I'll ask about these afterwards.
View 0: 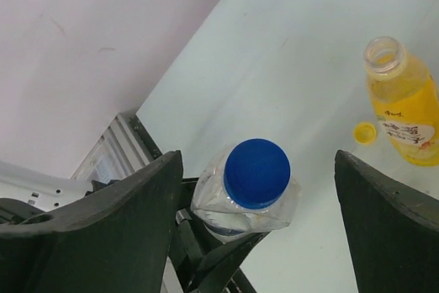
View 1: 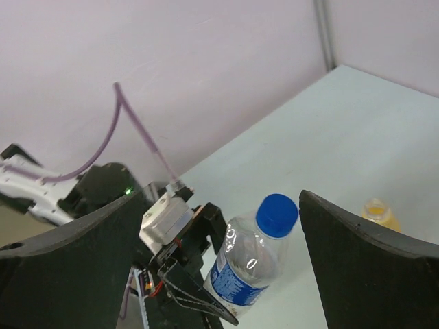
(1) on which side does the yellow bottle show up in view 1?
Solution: right
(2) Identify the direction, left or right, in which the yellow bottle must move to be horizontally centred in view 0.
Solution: left
